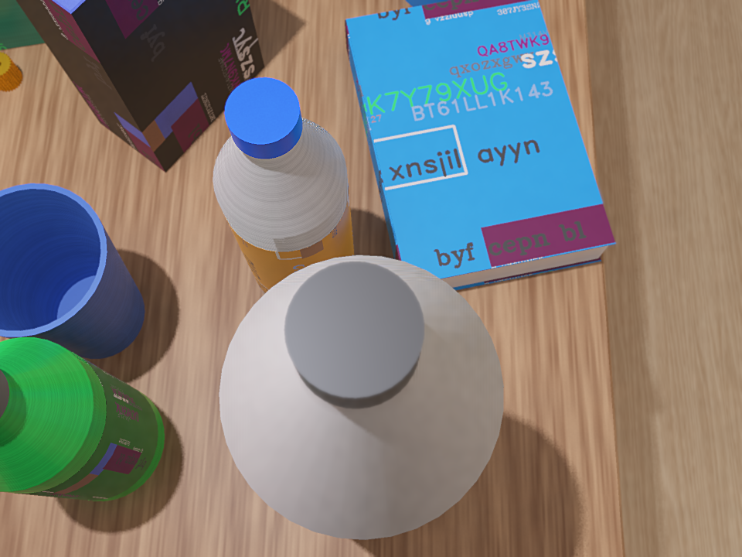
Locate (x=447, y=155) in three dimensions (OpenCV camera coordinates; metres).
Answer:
(0.048, -0.077, 0.487)

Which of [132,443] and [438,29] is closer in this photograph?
[132,443]

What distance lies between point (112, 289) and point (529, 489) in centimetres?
26.0

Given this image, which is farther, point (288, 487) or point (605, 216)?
point (605, 216)

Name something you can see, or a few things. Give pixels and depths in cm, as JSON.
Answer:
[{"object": "book", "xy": [475, 141], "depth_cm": 48.9}]

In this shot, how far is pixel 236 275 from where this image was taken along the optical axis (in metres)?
0.498

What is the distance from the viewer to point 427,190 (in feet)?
1.573

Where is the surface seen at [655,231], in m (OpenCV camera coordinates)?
(0.513, -0.084, 1.415)

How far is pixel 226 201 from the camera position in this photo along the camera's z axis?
1.174 feet

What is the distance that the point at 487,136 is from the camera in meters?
0.490

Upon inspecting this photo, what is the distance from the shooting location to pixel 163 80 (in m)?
0.453

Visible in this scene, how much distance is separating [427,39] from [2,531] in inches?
15.61

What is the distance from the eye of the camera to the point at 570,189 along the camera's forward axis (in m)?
0.479

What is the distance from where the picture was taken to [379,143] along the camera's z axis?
1.606ft

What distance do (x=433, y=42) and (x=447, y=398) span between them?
0.358 meters

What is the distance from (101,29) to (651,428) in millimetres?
1164

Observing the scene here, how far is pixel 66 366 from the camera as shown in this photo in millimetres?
349

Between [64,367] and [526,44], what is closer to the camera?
[64,367]
